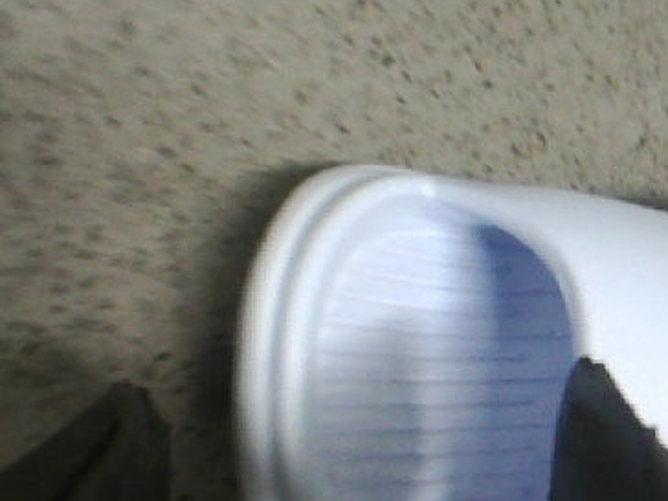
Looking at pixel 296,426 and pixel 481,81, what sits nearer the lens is pixel 296,426.
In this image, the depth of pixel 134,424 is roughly 0.106 m.
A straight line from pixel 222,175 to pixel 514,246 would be 0.051 m long.
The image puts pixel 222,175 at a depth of 0.156 m.
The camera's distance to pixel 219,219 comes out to 0.154 m.
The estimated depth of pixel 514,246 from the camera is 0.147 m.
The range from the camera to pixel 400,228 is 0.146 m.
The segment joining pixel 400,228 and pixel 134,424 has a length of 0.058 m.
